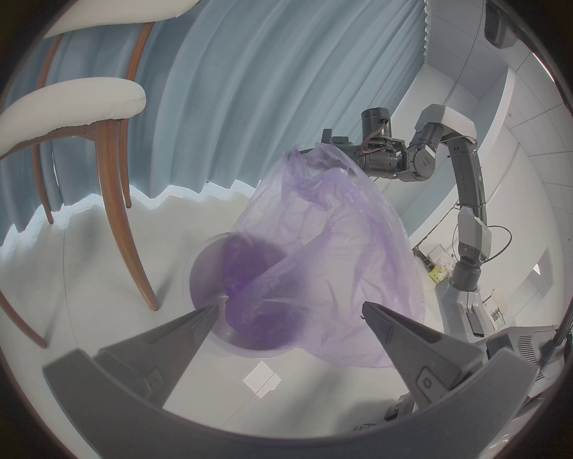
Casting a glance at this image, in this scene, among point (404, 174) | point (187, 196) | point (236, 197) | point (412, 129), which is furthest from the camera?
point (412, 129)

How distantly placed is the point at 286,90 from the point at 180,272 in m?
0.923

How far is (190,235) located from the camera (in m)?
0.518

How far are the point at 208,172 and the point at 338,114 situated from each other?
3.515 ft

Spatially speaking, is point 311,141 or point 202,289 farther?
point 311,141

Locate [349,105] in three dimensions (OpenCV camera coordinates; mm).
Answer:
(525, -1032, 1013)

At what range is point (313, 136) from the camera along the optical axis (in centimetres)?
103.8

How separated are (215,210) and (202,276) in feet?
1.550

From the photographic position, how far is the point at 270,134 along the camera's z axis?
76.0cm

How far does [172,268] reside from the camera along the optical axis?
399 millimetres

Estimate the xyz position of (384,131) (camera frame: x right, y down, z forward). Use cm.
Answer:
(17.8, -17.9, 22.0)

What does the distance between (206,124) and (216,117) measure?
4.9 cm

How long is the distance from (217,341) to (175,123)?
68.0 cm

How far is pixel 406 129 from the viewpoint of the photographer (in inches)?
70.34

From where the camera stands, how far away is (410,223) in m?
1.534

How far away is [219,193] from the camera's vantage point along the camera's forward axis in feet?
2.603

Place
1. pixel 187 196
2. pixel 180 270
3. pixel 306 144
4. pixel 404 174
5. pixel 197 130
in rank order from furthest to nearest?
pixel 306 144 > pixel 187 196 > pixel 197 130 > pixel 180 270 > pixel 404 174

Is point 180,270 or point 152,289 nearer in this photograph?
point 152,289

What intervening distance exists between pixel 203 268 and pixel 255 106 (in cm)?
67.2

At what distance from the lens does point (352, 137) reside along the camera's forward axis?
1467mm

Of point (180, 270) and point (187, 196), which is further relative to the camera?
point (187, 196)

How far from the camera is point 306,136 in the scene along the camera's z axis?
98.9 cm

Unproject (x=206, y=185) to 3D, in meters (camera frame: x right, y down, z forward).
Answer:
(-0.434, -0.245, 0.764)
